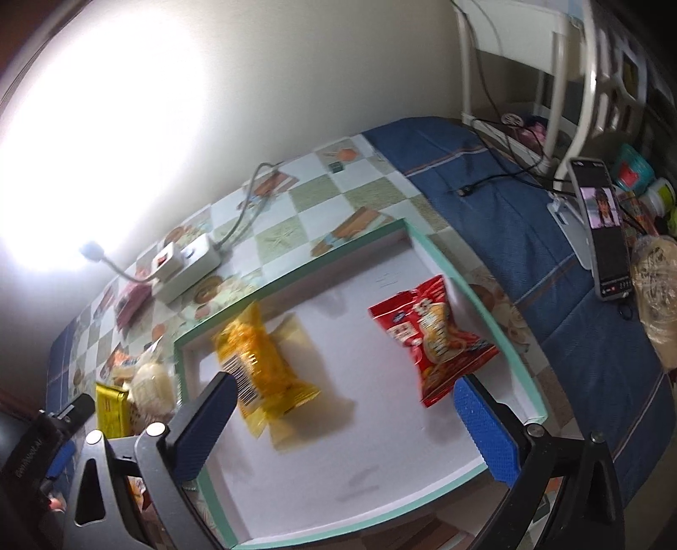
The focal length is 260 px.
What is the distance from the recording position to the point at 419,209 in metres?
0.292

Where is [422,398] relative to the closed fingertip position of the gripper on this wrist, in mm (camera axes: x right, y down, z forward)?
(58, 38, 47)

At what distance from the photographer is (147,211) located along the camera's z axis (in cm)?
35.7

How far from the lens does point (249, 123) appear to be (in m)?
0.329

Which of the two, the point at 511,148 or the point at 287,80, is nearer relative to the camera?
the point at 287,80

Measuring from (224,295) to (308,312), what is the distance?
120 millimetres

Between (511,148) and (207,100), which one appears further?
(511,148)

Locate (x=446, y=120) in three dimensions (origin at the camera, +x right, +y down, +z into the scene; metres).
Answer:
(0.203, -0.351, 0.397)

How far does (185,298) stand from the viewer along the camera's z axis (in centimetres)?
31.5

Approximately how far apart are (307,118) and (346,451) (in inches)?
18.32

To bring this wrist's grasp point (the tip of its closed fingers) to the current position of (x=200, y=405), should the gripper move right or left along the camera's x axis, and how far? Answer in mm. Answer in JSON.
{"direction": "left", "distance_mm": 52}

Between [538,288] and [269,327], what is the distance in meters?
0.286

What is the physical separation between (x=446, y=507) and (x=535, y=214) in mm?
340

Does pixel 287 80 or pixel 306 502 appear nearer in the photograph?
pixel 306 502

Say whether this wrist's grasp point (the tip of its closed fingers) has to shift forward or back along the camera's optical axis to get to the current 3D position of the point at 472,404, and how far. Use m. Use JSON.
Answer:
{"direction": "back", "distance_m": 0.041}

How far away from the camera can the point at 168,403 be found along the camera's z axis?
196 mm

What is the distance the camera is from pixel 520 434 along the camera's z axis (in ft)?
0.196

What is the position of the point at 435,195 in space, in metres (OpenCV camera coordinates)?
(0.116, -0.131, 0.298)

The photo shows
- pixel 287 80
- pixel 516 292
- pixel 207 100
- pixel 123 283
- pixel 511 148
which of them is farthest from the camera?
pixel 123 283

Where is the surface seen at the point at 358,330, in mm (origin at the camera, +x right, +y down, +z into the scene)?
(14, 30, 238)

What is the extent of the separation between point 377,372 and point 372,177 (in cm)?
26.6

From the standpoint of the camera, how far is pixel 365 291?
25.6 centimetres

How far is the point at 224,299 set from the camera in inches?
11.65

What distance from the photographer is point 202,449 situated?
7.1 cm

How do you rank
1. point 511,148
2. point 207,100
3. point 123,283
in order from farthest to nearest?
point 123,283
point 511,148
point 207,100

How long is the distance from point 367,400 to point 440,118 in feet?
1.689

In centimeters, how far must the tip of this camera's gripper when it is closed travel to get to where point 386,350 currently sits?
10.2
